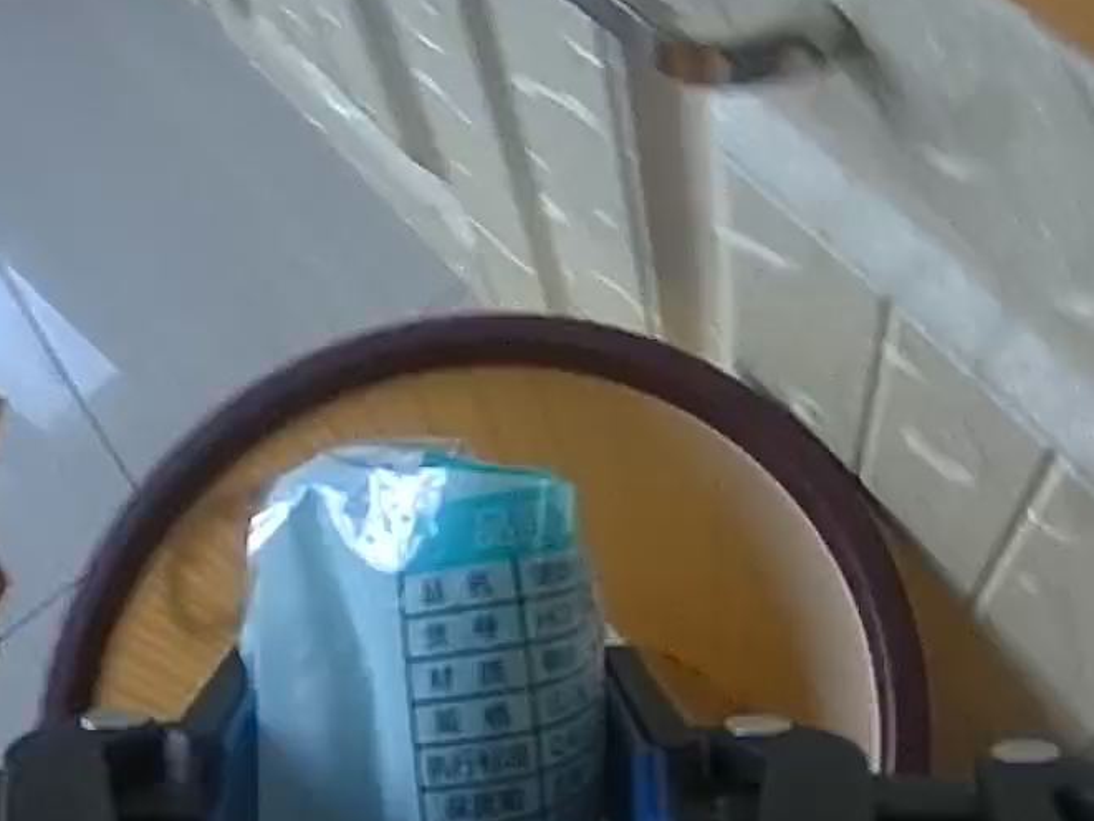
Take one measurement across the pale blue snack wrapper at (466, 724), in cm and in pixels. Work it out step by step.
Actual span ≈ 3.3 cm
Edge pixels: (259, 724), (601, 724)
Span in the image = 601 - 259 = 342 px
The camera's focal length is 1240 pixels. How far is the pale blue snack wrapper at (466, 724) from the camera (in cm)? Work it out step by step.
Depth = focal length · actual span / span in the image = 1240 · 3.3 / 342 = 12.0 cm
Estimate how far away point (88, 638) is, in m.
0.348
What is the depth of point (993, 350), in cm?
21.7
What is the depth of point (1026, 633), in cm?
28.1
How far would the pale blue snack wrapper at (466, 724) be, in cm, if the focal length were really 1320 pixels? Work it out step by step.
Depth = focal length · actual span / span in the image = 1320 · 3.3 / 342 = 12.7 cm
